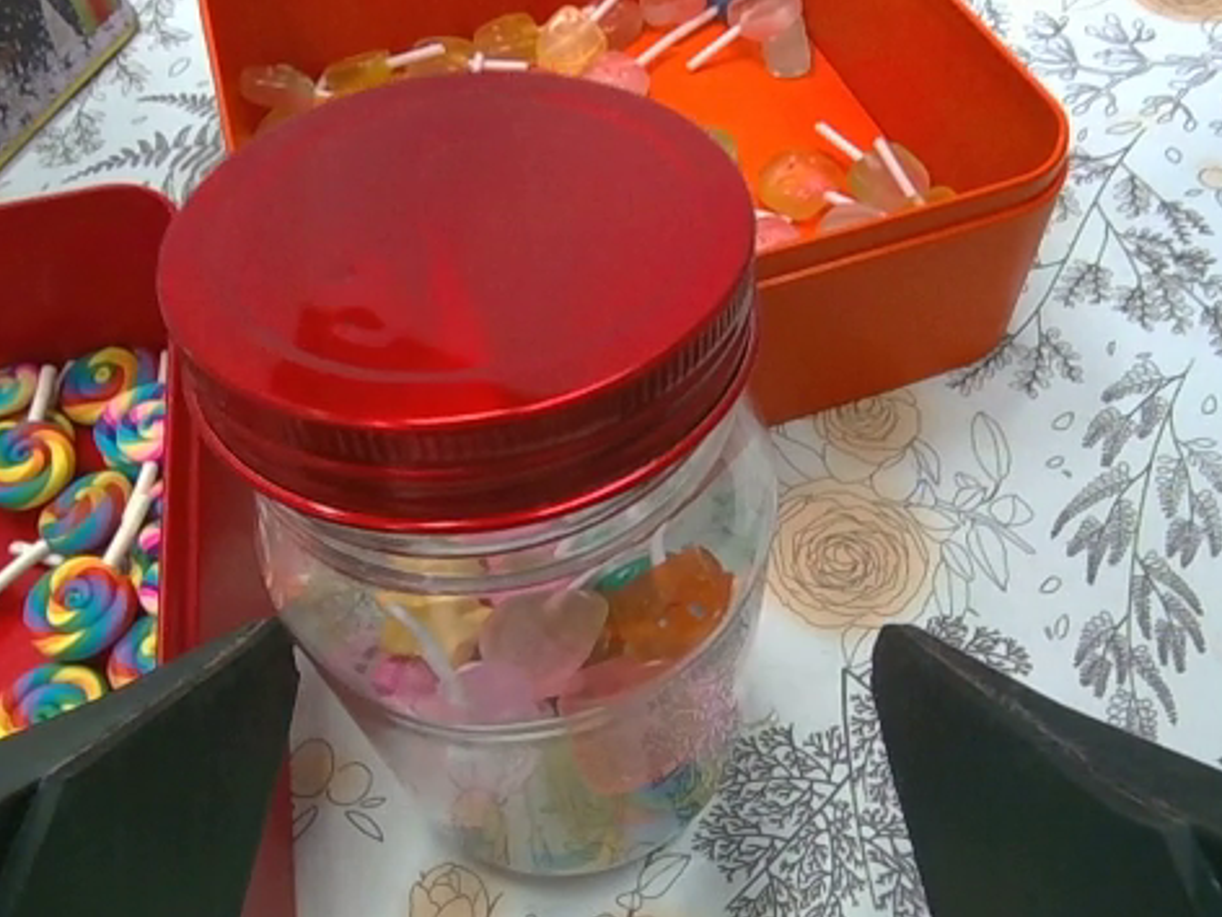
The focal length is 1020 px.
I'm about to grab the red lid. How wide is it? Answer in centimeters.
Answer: 5.7 cm
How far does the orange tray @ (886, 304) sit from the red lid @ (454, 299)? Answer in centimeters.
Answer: 15.8 cm
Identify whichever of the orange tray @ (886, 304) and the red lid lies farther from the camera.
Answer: The orange tray
